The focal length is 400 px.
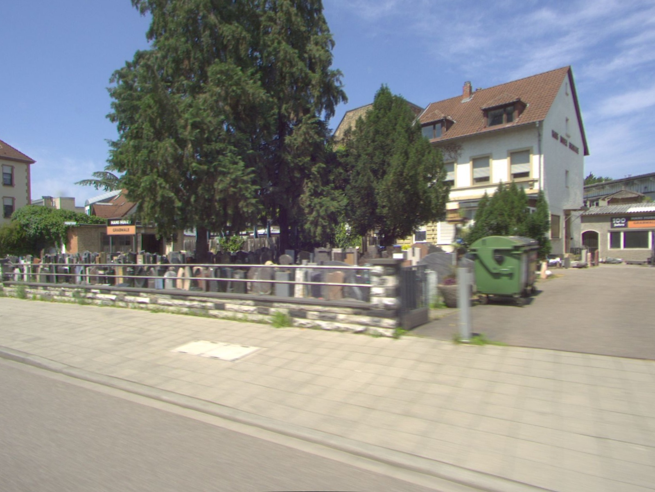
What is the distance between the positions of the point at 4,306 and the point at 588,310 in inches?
542

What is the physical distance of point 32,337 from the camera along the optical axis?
22.4 feet

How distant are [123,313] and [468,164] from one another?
2333 centimetres

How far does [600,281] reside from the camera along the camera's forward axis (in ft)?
46.7

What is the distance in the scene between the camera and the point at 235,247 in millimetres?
24800

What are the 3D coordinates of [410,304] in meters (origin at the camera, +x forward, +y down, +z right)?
(6.58, 0.92, 1.34)

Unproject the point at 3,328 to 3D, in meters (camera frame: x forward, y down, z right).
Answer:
(7.57, 1.55, -6.35)

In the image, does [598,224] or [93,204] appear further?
[93,204]

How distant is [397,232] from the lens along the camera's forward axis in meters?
18.1

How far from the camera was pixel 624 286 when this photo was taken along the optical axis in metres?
12.6

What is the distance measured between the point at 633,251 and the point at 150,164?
31437 millimetres

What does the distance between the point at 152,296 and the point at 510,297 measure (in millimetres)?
7820

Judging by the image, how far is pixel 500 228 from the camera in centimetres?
1592

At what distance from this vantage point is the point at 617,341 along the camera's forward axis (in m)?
5.75

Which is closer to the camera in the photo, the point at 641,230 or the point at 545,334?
the point at 545,334

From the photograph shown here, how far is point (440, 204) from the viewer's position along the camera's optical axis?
18.9 meters

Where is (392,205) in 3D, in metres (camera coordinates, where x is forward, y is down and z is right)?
(17.24, -1.64, 2.74)

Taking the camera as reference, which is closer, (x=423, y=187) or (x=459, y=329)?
(x=459, y=329)

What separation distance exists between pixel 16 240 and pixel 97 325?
30.1 meters

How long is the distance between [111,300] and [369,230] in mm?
12629

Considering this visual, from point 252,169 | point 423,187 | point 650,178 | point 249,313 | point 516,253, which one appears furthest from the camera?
point 650,178

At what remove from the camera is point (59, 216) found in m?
34.1

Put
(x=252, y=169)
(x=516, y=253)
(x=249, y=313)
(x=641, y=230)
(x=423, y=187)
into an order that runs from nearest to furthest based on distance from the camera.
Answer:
(x=249, y=313) → (x=516, y=253) → (x=252, y=169) → (x=423, y=187) → (x=641, y=230)
